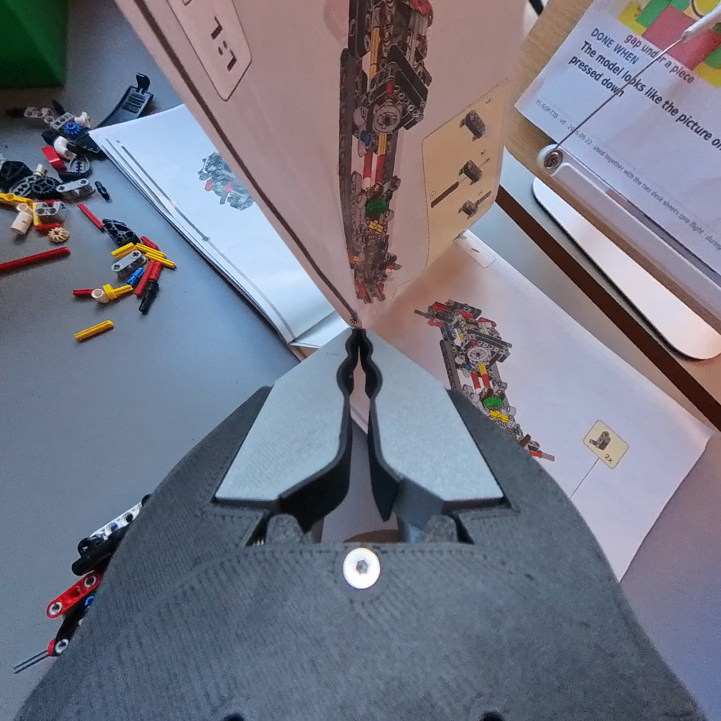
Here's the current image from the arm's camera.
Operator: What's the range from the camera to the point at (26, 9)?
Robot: 10 inches.
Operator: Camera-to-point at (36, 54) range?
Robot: 10 inches.
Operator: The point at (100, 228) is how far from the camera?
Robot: 9 inches.
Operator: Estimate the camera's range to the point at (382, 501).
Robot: 3 inches.
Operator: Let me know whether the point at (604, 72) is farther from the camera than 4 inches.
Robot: Yes.
